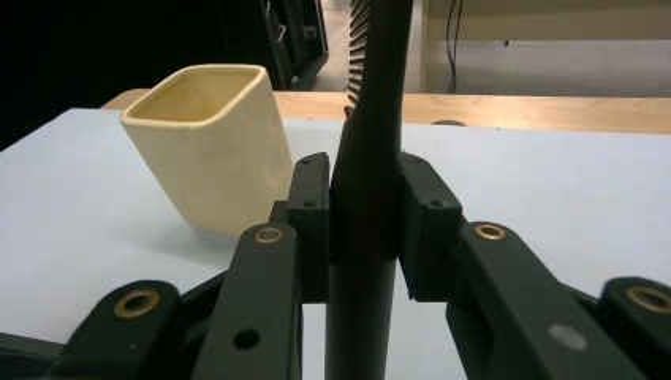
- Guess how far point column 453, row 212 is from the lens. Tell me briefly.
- I'd say 7.6 cm.
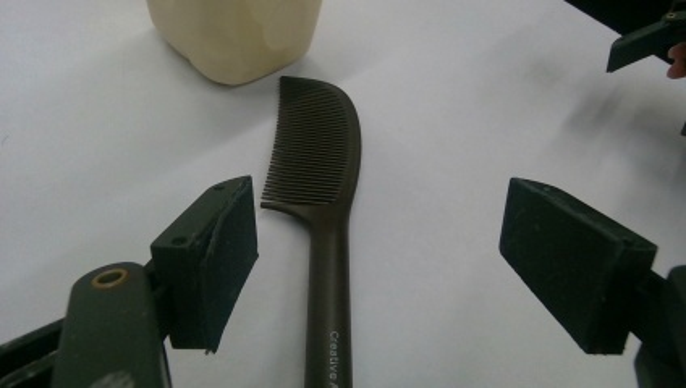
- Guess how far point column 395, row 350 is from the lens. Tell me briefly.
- I'd say 16.1 cm.
